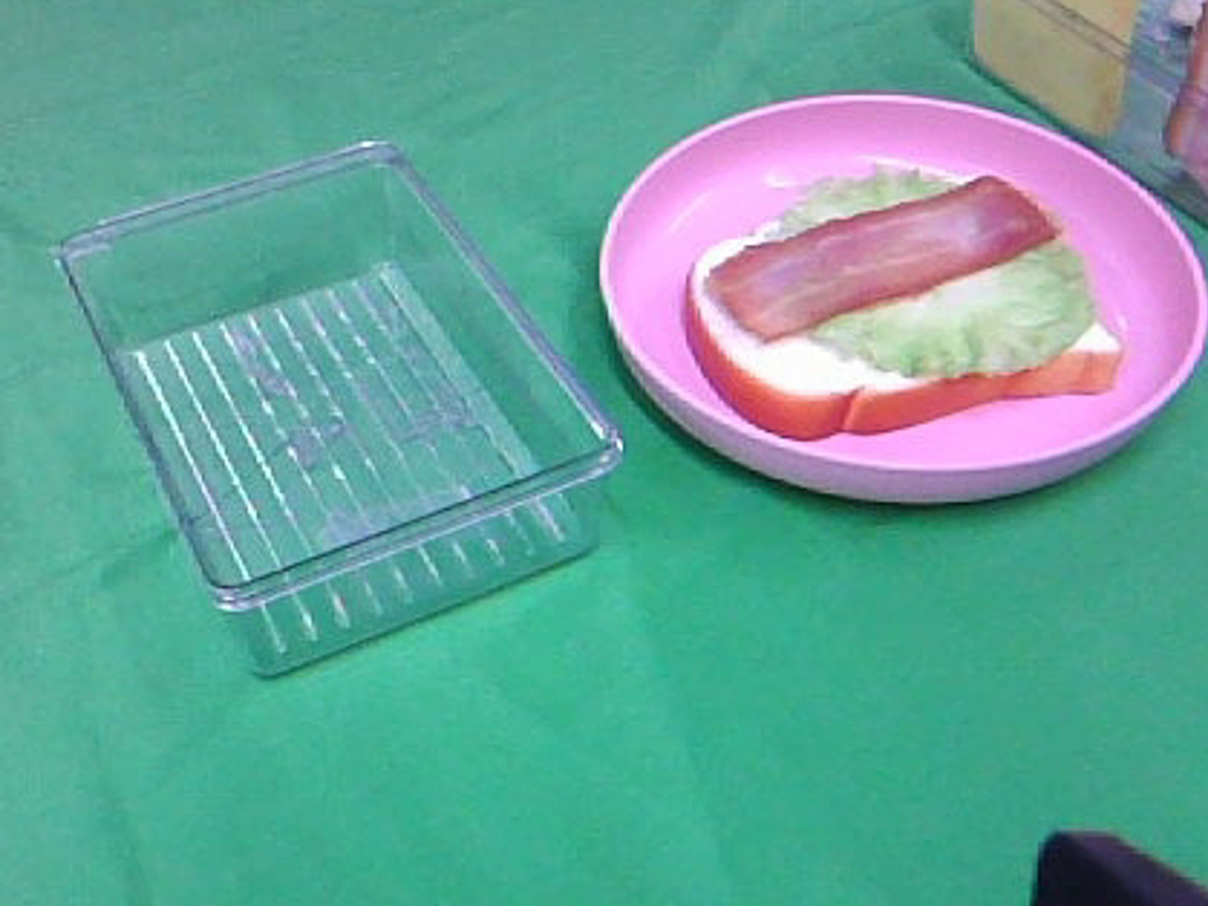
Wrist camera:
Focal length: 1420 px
Pulling the sandwich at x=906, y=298 to centre it in the picture: is the trailing edge its left or right side? right
To move the view from the cheese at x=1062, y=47 over to the bacon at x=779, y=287, should the camera pan left or right? left
Suppose someone pokes the cheese so it slides right in the picture; does it go away from the centre or toward the centre of the frame? away from the centre
Should the camera swing left or right to bring the sandwich toward the centre of the view? right
